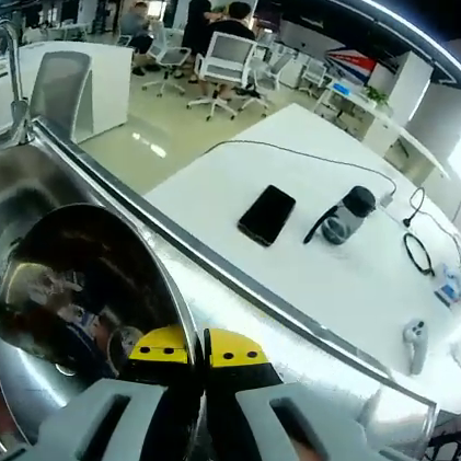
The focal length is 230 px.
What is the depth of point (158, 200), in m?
0.430
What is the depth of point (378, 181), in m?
0.732
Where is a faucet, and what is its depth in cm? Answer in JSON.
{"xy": [20, 104], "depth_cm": 33.3}
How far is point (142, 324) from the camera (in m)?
0.134
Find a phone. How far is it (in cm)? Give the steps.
Position in the image: (263, 221)
Opposite edges: (252, 205), (283, 225)
Apparent size = √((283 − 252)² + (225 − 205)²) = 37 px
Real size ≈ 7.5 cm
Depth = focal length × real size / apparent size = 230 × 7.5 / 37 = 46.6 cm
